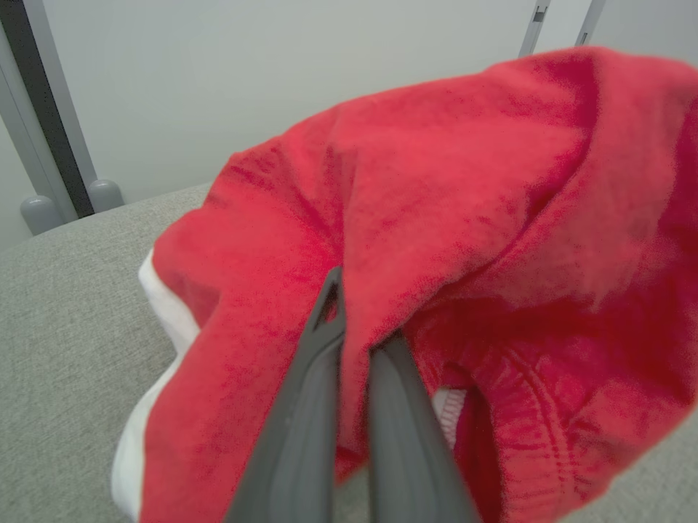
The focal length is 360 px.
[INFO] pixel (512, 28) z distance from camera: 85.5 centimetres
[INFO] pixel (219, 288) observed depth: 10.3 centimetres
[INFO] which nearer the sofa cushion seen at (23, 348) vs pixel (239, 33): the sofa cushion seen at (23, 348)
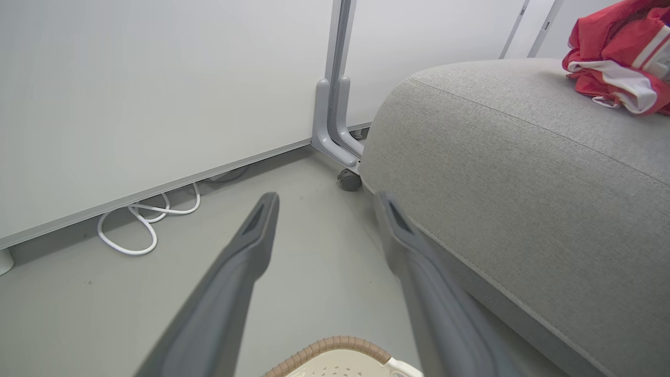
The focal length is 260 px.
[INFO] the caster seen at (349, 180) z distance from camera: 67.6 centimetres
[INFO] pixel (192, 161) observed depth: 51.8 centimetres
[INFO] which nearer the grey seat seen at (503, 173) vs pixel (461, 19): the grey seat seen at (503, 173)
